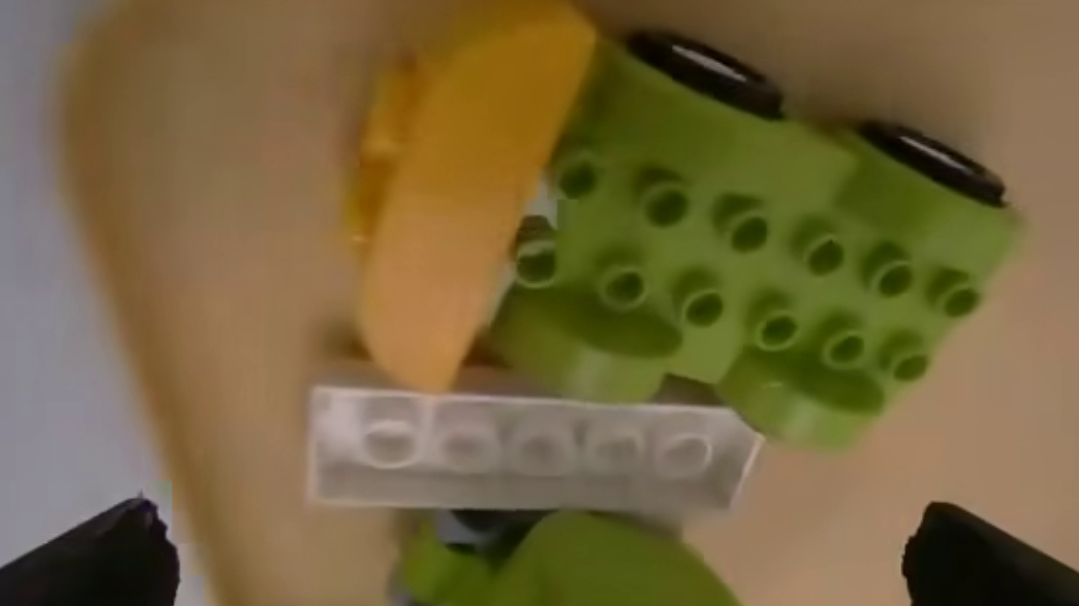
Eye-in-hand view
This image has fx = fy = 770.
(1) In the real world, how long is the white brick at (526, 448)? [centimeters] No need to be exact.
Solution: 10 centimeters
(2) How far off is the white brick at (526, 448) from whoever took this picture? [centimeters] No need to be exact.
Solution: 16 centimeters
